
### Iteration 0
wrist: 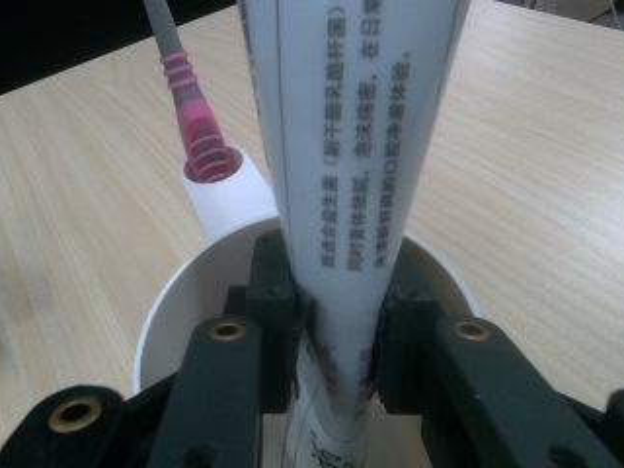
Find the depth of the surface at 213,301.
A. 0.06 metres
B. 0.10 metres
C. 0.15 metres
B

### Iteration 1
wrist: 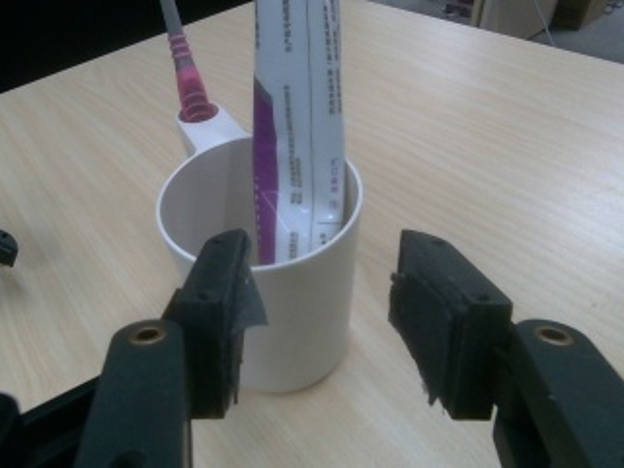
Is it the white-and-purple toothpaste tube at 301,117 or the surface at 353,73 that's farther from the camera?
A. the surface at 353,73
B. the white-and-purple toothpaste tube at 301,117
A
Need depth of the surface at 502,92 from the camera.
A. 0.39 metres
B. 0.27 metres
A
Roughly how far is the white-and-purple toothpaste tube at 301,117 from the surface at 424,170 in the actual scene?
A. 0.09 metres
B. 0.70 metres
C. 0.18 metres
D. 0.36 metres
C
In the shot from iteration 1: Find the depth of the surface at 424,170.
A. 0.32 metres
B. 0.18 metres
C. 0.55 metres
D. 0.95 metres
A
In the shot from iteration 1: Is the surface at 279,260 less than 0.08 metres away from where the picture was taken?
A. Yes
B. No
B
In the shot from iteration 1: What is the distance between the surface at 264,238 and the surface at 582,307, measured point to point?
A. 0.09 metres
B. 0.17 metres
B
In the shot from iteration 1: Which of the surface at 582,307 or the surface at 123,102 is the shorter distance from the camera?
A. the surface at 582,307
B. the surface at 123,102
A
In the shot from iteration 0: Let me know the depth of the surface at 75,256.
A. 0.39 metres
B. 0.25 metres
B
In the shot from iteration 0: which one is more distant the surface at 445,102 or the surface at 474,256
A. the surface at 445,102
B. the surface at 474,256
A
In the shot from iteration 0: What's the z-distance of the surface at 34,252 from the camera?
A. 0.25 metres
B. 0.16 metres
A
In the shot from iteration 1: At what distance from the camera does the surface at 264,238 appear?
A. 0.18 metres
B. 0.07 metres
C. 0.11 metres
A
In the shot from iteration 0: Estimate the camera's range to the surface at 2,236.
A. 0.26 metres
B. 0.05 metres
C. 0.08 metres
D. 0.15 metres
A
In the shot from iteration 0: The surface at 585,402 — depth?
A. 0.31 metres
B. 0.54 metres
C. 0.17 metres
C
